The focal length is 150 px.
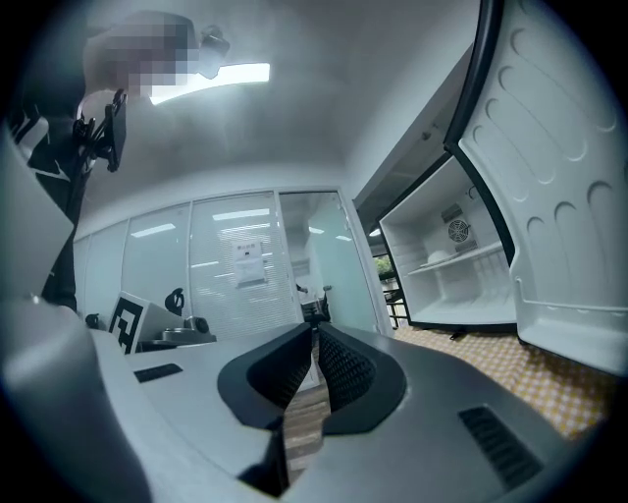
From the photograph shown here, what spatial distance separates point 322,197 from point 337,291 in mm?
1422

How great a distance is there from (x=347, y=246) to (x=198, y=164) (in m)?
2.52

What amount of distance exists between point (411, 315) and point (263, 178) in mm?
2174

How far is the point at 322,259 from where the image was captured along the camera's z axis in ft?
7.35

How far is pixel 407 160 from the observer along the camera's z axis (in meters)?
2.26

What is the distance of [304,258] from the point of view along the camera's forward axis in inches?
80.97

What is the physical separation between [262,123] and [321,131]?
0.94m

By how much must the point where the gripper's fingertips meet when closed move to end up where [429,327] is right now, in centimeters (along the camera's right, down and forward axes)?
(39.7, 20.5, 29.6)

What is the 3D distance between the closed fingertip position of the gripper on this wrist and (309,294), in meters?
1.92

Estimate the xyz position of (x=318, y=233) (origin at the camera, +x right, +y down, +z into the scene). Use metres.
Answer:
(0.055, -0.285, 2.254)

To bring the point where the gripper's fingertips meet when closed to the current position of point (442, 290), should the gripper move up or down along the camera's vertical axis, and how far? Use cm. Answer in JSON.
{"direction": "down", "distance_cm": 11.2}

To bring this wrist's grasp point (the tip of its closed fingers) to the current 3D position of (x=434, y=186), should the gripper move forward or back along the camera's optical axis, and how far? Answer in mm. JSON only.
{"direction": "forward", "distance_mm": 254}

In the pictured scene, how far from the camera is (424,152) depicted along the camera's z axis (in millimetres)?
2058

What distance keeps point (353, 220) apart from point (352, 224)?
0.07m

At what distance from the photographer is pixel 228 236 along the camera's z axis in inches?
60.48

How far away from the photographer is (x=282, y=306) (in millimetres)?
1483

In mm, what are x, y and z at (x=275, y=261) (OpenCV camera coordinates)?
(-434, 107, 1603)

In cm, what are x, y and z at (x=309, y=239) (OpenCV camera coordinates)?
(-7.5, -18.5, 213.9)

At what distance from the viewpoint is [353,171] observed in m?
2.02

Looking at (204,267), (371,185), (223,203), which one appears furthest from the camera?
(371,185)

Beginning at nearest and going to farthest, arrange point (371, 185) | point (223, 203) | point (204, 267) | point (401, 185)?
point (204, 267) < point (223, 203) < point (371, 185) < point (401, 185)

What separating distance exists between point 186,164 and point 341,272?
9.351 ft

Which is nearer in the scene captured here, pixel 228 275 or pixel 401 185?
pixel 228 275

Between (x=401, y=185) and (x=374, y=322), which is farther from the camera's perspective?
(x=401, y=185)

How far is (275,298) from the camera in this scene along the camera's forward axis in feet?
4.89

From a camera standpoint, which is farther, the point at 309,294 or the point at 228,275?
the point at 309,294

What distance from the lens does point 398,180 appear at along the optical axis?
8.855ft
